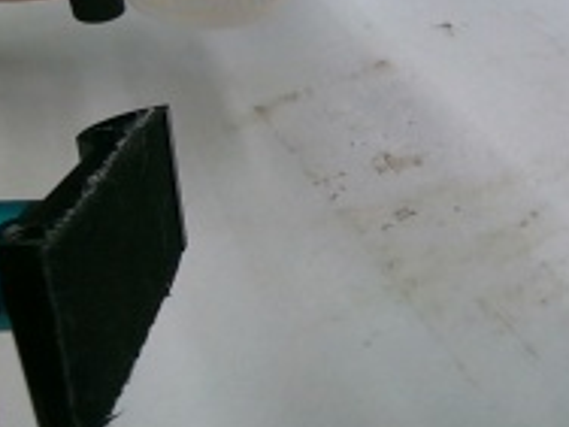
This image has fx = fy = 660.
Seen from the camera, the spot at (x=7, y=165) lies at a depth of 316mm.
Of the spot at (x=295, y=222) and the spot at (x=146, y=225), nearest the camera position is the spot at (x=146, y=225).
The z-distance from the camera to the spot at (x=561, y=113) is 291mm.
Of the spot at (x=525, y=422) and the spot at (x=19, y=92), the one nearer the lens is the spot at (x=525, y=422).
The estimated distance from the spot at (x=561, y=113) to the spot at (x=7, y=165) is 256mm.
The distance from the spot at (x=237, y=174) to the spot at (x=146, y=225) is 191mm.
